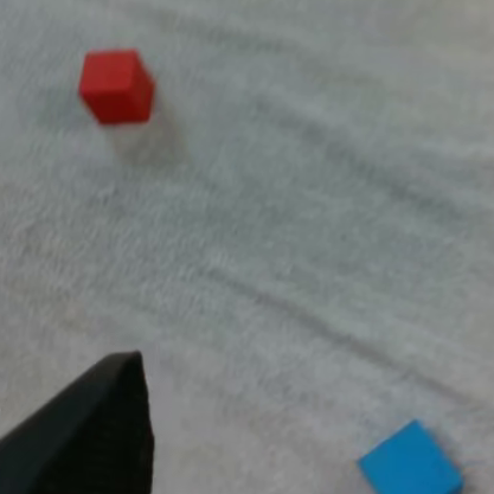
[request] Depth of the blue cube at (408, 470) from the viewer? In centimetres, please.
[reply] 37.7 cm.
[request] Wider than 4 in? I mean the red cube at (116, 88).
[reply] No.
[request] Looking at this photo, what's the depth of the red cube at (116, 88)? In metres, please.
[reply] 0.526 m.
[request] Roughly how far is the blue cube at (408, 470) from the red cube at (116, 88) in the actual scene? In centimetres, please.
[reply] 33.5 cm.
